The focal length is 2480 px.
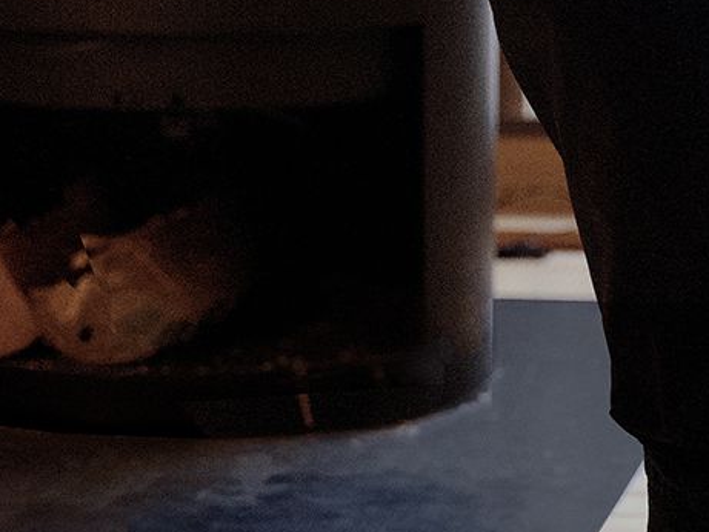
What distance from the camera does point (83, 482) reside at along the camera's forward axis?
1.79m

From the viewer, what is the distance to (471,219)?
2.04 m

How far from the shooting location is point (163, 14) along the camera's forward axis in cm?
187

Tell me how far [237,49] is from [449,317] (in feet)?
0.97

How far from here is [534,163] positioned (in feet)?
9.77

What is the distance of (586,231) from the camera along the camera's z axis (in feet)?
3.58

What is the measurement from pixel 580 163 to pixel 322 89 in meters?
0.86

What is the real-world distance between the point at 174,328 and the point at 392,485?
1.04 ft

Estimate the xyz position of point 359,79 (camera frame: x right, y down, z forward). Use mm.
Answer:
(4, -146, 1942)

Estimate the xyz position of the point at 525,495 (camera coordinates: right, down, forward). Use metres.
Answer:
(0.12, 0.16, 1.72)

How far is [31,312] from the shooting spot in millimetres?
2034

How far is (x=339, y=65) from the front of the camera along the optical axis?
193 centimetres

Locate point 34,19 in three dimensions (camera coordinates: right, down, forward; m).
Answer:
(-0.24, -0.19, 1.91)

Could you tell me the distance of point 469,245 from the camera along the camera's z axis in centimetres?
203

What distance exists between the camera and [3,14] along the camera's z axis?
6.30ft
